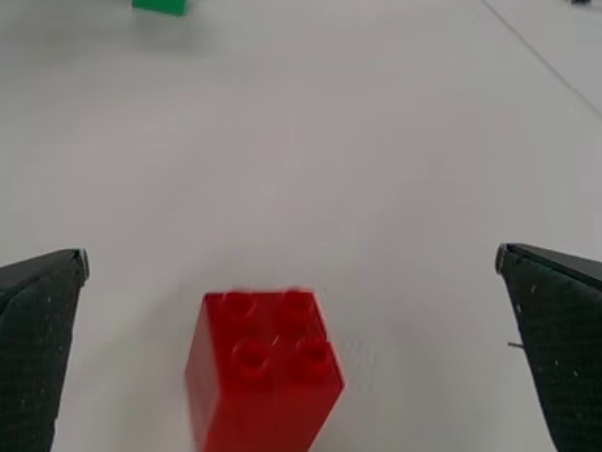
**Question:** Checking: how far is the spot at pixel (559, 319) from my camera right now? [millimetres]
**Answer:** 87 mm, roughly.

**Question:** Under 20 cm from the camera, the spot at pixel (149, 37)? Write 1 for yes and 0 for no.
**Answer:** 0

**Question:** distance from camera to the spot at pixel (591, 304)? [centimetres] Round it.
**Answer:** Approximately 8 cm.

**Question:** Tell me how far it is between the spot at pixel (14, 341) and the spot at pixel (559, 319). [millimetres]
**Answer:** Best guess: 72 mm.

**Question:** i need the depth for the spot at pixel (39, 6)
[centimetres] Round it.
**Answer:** It's about 32 cm away.

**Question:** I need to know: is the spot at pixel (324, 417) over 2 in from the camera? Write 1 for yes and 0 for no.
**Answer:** 1

